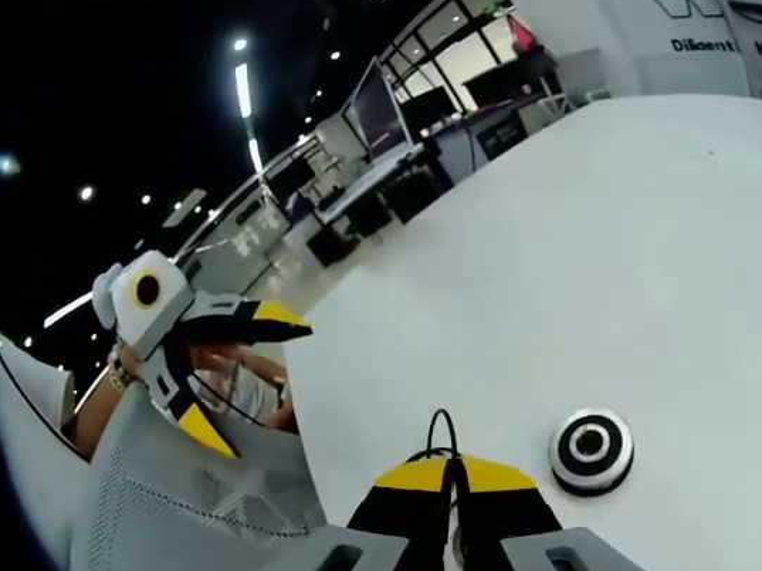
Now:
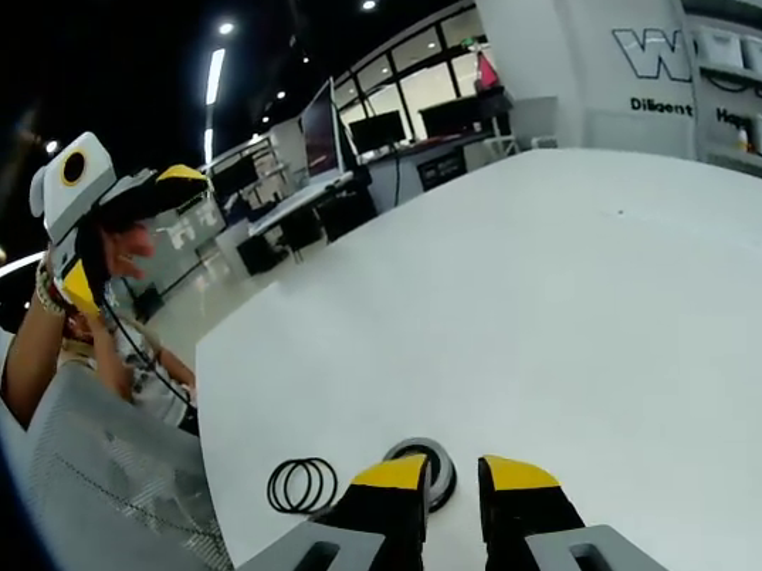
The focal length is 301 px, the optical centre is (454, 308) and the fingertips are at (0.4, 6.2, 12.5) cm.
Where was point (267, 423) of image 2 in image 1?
[376, 408]
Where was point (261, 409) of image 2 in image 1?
[365, 398]
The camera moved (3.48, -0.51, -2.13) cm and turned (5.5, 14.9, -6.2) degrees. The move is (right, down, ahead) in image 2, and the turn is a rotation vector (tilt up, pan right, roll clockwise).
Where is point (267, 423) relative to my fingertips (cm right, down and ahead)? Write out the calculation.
Same point in image 1: (376, 408)
Lens distortion: too large to triangulate
Depth ≈ 21.7 cm
Right of the camera ≈ -16.8 cm
Down from the camera ≈ 10.4 cm
From the fingertips = (right, down, depth) - fingertips = (-16.8, 10.4, 21.7) - (0.4, 6.2, 12.5) = (-17.2, 4.2, 9.2) cm
Between the fingers? no
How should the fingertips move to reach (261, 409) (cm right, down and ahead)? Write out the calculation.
Same point in image 1: (365, 398)
Lens distortion: too large to triangulate
Depth ≈ 23.3 cm
Right of the camera ≈ -18.5 cm
Down from the camera ≈ 9.7 cm
From the fingertips = (right, down, depth) - fingertips = (-18.5, 9.7, 23.3) - (0.4, 6.2, 12.5) = (-18.9, 3.5, 10.8) cm
Between the fingers? no
